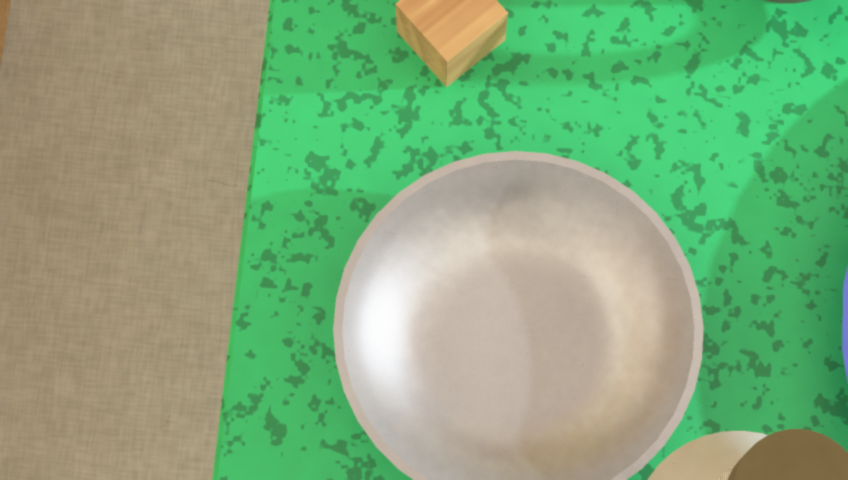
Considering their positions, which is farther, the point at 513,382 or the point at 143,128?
the point at 143,128

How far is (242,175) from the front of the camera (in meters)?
1.658

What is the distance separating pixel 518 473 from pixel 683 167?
12.5 cm

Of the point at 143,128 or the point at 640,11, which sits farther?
the point at 143,128

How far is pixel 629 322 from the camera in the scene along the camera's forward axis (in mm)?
728

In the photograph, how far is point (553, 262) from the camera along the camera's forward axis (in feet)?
2.412

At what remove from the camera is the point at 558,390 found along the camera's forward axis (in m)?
0.724

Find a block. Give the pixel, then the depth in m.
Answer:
(451, 32), 0.732 m

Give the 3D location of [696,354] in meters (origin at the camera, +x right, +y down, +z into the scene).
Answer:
(0.090, 0.038, 0.705)

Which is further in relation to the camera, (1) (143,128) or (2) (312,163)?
(1) (143,128)

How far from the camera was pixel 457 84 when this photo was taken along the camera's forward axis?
0.756m

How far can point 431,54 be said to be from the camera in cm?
74.1

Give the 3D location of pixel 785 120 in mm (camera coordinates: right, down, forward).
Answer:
(128, -42, 752)

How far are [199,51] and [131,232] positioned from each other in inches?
6.13

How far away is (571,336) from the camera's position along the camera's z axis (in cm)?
72.9

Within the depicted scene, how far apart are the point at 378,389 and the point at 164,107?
3.242ft

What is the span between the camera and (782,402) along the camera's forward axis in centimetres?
72.7

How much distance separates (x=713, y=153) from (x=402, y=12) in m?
0.120
